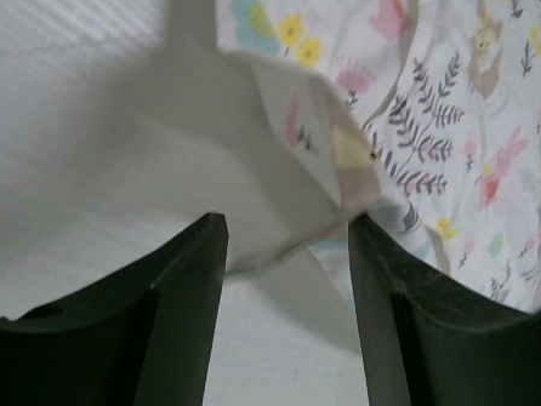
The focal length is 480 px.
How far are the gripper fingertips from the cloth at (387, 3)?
14.5 cm.

